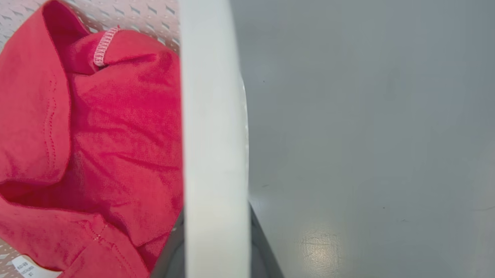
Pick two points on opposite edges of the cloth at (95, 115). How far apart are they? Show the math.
True span: about 16.8 cm
Edge pixels: (37, 263), (129, 30)
Span in the image = sqrt((129 - 37)^2 + (263 - 30)^2) = 251 px
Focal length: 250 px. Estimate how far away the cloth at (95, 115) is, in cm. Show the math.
Distance from the camera = focal length * true span / span in the image = 250 * 16.8 / 251 = 16.7 cm
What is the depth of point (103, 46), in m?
0.145
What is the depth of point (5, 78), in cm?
15.6
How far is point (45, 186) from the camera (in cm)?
15.7
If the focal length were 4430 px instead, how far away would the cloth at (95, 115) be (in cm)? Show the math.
Distance from the camera = focal length * true span / span in the image = 4430 * 16.8 / 251 = 296.5 cm
